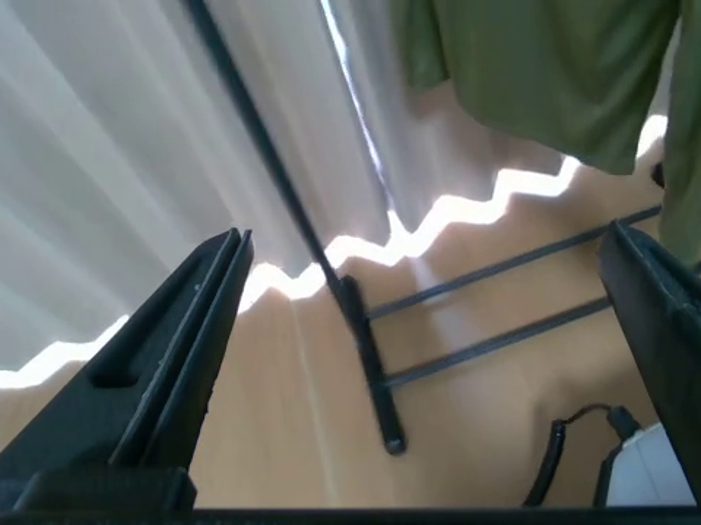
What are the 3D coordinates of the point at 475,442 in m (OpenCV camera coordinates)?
(0.204, 0.295, 0.760)

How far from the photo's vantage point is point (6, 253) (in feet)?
2.774

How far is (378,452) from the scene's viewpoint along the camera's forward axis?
79.1 centimetres

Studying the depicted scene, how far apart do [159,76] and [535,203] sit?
2.483 feet

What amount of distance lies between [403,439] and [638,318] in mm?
700

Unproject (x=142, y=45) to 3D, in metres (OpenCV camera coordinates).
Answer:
(-0.276, -0.290, 0.650)

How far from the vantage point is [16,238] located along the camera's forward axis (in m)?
0.830

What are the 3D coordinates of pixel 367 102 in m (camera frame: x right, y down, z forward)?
(0.027, -0.258, 0.760)

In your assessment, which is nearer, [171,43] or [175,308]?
[175,308]

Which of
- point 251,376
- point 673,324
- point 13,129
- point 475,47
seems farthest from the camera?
point 251,376

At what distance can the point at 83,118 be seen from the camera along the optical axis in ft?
2.327

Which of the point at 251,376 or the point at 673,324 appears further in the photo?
the point at 251,376

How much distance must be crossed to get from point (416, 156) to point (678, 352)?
777mm

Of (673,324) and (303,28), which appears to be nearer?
(673,324)

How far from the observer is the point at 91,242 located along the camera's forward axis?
873 millimetres

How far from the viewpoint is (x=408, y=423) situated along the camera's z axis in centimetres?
80.9

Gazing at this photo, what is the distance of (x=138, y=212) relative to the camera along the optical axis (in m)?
0.838

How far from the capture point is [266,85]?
73.4 centimetres

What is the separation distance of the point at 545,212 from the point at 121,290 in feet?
2.890

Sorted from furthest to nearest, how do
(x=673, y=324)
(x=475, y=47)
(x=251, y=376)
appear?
(x=251, y=376), (x=475, y=47), (x=673, y=324)

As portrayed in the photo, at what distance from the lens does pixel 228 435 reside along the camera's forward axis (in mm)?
891

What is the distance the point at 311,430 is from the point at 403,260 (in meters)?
0.395

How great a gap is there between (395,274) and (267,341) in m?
0.297
